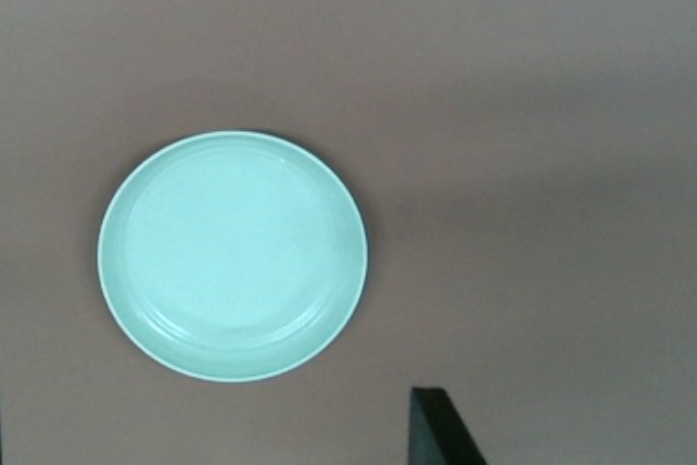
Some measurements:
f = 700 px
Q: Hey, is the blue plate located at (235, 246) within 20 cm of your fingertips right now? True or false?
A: false
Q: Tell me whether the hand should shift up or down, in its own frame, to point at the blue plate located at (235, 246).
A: down
